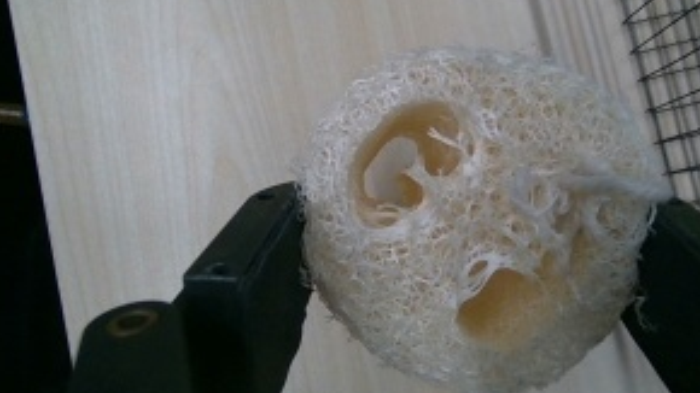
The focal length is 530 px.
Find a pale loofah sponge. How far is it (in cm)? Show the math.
Location: (483, 184)
Edges: (414, 372), (529, 59)
Size in pixels = √((529 - 414)² + (372 - 59)²) = 333 px
Real size ≈ 5.1 cm
Distance from the camera = focal length · real size / size in pixels = 530 · 5.1 / 333 = 8.1 cm
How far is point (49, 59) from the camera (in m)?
0.205
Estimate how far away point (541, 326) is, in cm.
7.9
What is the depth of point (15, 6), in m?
0.206
